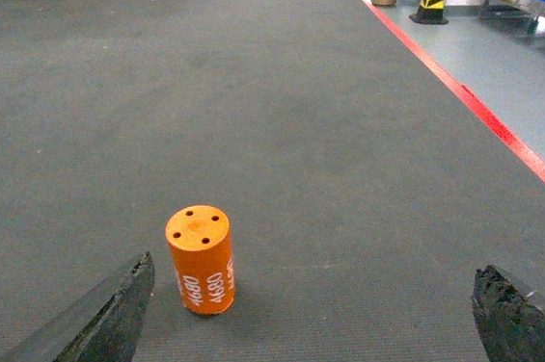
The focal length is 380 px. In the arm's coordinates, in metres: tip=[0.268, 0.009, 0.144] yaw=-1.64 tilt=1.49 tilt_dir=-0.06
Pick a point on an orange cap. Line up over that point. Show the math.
Orange cap: at (202, 260)
Where the gripper would land: below the picture
Gap right in the picture: about -0.055 m
Gap up in the picture: about 0.111 m
Picture right, in the arm's axes = (cos(yaw), sin(yaw)) = (cos(-1.64), sin(-1.64)) = (-0.069, -0.998)
Picture up, in the arm's axes = (-sin(yaw), cos(yaw)) = (0.998, -0.069)
Move = gap right * picture right + gap up * picture up = -0.055 * (-0.069, -0.998) + 0.111 * (0.998, -0.069) = (0.115, 0.047) m
New position = tip + move = (0.268, 0.009) + (0.115, 0.047) = (0.383, 0.056) m
Length of the move = sqrt(0.115^2 + 0.047^2) = 0.124 m
Lined up to begin with (within 0.02 m)? 0.124 >= 0.02, so no
